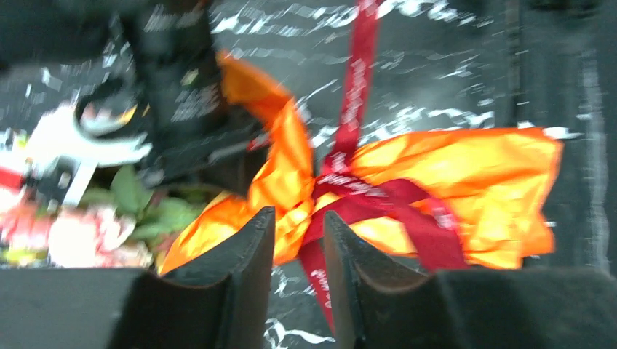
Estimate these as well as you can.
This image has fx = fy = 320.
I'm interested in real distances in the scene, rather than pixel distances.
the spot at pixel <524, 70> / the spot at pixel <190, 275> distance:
37.6 centimeters
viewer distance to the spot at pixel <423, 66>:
32.4 centimeters
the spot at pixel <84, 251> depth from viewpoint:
23.8 centimeters
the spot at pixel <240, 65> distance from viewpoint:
27.6 centimeters
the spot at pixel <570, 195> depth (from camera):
30.1 centimeters
